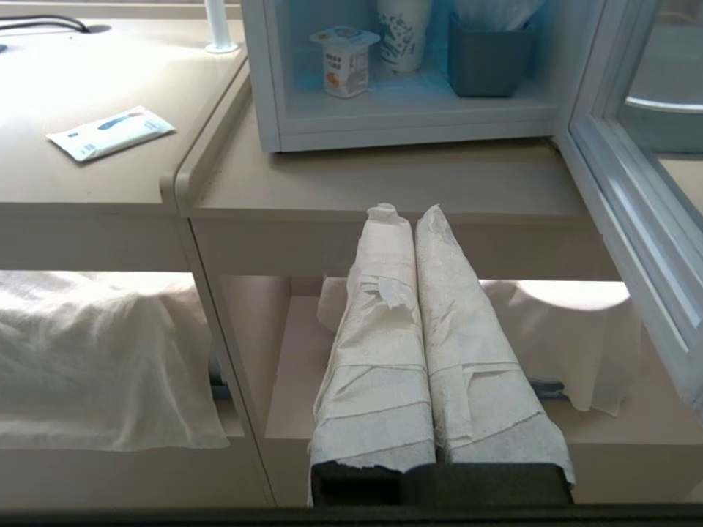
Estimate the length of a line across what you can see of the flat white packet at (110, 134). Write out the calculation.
True size ≈ 12.2 cm
Opposite edges: (61, 150), (162, 118)
Size in pixels = sqrt((162 - 61)^2 + (150 - 118)^2) = 106 px
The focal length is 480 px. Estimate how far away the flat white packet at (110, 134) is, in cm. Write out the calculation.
Distance from the camera = focal length * true size / size in pixels = 480 * 12.2 / 106 = 55.2 cm
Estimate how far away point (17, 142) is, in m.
0.577
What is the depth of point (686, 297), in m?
0.307
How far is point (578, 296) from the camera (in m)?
0.729
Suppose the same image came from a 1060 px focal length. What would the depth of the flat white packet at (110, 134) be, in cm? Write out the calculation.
Distance from the camera = focal length * true size / size in pixels = 1060 * 12.2 / 106 = 122.0 cm
